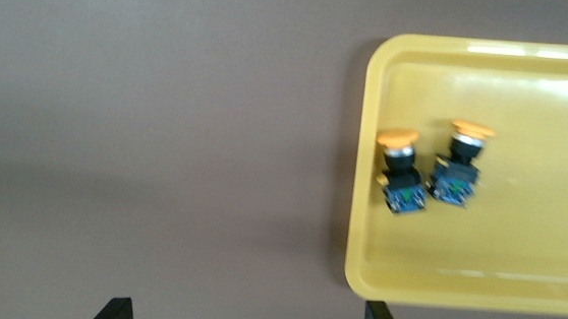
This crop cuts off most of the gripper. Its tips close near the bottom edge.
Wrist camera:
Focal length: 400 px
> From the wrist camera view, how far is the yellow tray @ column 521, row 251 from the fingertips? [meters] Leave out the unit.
0.376
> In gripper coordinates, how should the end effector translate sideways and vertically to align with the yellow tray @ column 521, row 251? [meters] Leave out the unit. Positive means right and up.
(0.275, -0.062)
